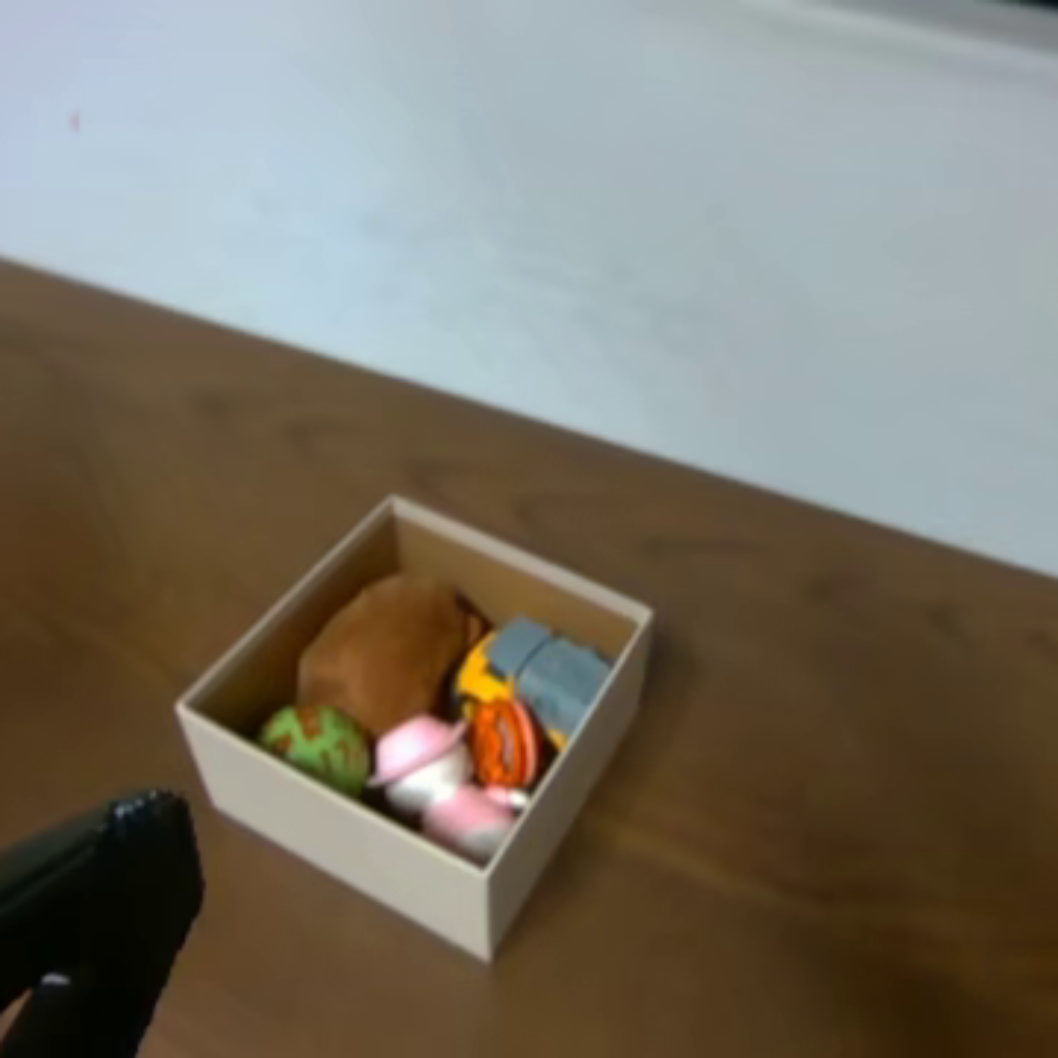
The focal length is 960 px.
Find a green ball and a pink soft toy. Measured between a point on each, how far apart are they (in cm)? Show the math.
Green ball: at (312, 736), depth ≈ 51.9 cm
Pink soft toy: at (424, 762), depth ≈ 52.5 cm
Offset across the image ≈ 6.2 cm
Depth offset = 52.5 - 51.9 = 0.6 cm
Distance = √(offset across the image² + depth offset²) = √(6.2² + 0.6²) = 6.2 cm
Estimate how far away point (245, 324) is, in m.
0.880
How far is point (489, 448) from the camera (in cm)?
80.6
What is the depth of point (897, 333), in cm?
66.9
